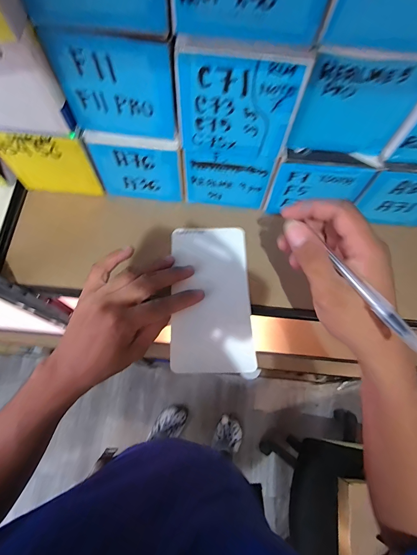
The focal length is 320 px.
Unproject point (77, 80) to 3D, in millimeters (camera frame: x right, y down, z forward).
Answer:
(-106, -160, 259)

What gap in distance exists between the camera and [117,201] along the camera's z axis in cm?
39.9

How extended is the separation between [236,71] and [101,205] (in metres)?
0.234

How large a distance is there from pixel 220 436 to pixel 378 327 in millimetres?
1255

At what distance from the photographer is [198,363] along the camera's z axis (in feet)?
1.020

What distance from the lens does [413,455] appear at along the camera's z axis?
28.8 centimetres

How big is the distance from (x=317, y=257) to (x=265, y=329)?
1.607ft

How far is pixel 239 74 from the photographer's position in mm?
230

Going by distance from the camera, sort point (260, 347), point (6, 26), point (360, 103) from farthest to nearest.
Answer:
point (260, 347) > point (360, 103) > point (6, 26)

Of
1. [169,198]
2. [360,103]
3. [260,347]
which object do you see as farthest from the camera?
[260,347]

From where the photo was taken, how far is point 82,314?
32.3 centimetres

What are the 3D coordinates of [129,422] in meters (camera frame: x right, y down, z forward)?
(-0.346, 0.634, 1.396)

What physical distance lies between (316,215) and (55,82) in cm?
24.0

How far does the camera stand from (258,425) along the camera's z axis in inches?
54.96

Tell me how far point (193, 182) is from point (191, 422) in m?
1.243

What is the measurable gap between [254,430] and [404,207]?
4.178 feet

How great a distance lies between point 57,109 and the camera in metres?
0.279

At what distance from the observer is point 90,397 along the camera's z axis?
1428mm

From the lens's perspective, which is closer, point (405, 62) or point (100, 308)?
point (405, 62)

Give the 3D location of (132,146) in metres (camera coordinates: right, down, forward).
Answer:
(-0.074, -0.128, 0.313)

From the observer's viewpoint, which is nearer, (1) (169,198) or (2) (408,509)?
(2) (408,509)

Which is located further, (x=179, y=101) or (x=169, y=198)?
(x=169, y=198)

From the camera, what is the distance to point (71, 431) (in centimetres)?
138.3
